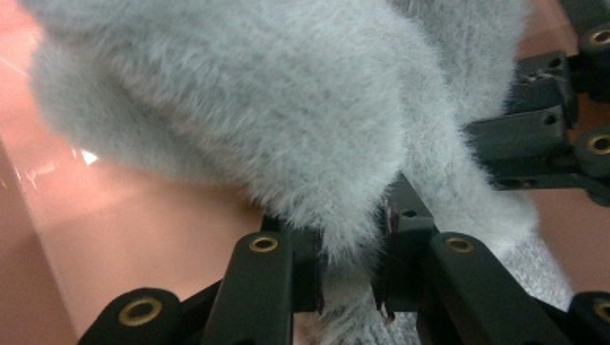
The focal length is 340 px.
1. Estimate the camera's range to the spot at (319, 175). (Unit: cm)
The camera is 8.3 cm from the spot at (319, 175).
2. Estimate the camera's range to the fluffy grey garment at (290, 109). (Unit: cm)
The camera is 8.1 cm from the fluffy grey garment at (290, 109).
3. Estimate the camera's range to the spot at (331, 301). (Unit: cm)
The camera is 8.8 cm from the spot at (331, 301).
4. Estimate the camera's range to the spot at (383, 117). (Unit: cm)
The camera is 9.1 cm from the spot at (383, 117).
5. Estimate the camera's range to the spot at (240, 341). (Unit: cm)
The camera is 4.8 cm from the spot at (240, 341).
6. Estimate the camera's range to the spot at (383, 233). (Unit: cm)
The camera is 8.4 cm from the spot at (383, 233).
